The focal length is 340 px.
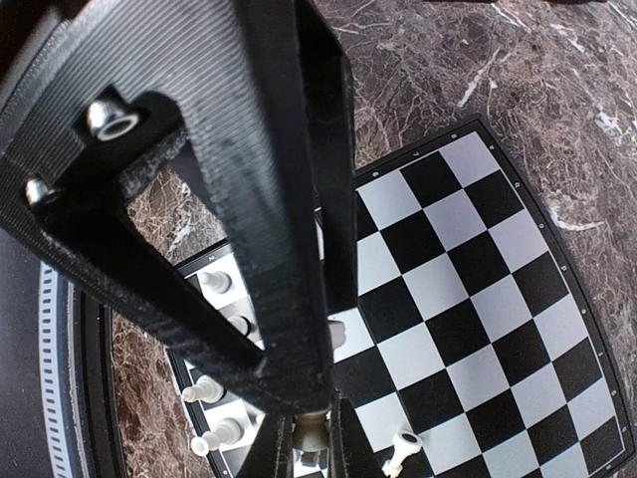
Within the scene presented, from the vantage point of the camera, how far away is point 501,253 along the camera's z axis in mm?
190

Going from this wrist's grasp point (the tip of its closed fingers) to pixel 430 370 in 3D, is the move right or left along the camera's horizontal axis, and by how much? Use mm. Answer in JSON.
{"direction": "right", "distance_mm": 72}

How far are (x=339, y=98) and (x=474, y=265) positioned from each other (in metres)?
0.151

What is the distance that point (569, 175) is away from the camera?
203 millimetres

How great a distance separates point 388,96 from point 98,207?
9.77 inches

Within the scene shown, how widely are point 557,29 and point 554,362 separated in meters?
0.308

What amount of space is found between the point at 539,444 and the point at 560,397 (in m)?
0.032

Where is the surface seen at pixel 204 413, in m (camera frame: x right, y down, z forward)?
(-0.073, 0.121, 0.210)

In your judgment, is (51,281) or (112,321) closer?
(112,321)

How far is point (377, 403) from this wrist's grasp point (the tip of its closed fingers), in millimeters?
112

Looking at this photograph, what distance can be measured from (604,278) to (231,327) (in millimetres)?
254

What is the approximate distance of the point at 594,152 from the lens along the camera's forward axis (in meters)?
0.200

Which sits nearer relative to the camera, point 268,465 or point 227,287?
point 268,465

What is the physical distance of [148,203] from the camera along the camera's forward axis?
28.6 cm

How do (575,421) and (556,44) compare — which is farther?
(556,44)

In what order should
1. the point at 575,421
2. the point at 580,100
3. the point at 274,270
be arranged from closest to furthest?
the point at 274,270 < the point at 575,421 < the point at 580,100

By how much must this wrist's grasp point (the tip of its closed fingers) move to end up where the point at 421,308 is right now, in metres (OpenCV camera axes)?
(0.067, -0.011, 0.101)

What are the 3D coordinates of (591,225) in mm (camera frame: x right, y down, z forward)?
(207, -10, 191)

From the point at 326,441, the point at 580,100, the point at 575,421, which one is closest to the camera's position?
the point at 326,441

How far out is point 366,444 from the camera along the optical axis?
68mm

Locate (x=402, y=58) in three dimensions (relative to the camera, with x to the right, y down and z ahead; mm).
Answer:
(81, -157, 261)

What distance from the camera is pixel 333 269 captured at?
102 millimetres

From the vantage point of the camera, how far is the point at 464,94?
9.43 inches

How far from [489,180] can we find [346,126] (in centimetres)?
15.7

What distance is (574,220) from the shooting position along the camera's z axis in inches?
7.68

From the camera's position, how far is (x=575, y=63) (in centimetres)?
22.0

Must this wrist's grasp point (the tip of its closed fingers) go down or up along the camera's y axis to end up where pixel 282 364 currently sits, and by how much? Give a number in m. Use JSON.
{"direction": "up", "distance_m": 0.030}
